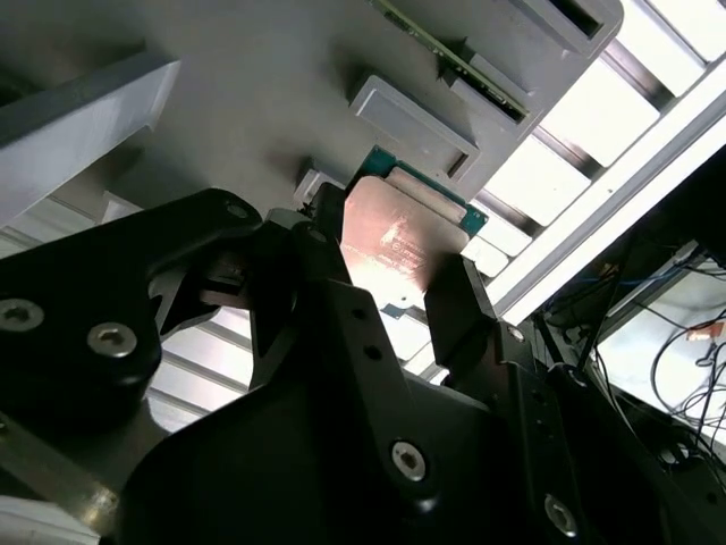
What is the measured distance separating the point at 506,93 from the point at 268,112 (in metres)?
0.099

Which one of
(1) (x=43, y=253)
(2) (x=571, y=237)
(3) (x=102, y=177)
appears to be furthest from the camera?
(2) (x=571, y=237)

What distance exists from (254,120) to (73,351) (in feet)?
0.518

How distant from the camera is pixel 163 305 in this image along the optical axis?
91mm

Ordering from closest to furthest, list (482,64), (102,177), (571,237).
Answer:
(482,64) → (102,177) → (571,237)

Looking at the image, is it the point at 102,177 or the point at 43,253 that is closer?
the point at 43,253

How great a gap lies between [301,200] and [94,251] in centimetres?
13.3

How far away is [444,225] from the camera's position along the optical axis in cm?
14.2

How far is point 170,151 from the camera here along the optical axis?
0.677 feet

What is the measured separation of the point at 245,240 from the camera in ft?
0.344

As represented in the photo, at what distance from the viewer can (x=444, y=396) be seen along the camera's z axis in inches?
3.40

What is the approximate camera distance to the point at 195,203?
0.102 metres

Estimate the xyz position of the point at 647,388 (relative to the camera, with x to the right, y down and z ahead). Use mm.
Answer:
(866, 359, 1349)

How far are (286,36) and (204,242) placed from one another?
122 mm

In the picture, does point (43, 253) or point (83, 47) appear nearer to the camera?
point (43, 253)

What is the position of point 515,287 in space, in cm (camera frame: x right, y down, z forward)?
(8.9, 1.0, 25.9)

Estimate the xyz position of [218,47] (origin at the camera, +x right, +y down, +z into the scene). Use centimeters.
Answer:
(-5.8, -9.1, 18.1)

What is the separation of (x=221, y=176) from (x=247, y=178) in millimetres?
12

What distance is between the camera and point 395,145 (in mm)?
193

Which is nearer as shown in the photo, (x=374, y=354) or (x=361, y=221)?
(x=374, y=354)

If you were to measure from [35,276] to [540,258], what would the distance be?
9.10 inches

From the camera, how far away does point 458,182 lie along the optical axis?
0.212 meters

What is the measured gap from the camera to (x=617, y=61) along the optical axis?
18.9 cm
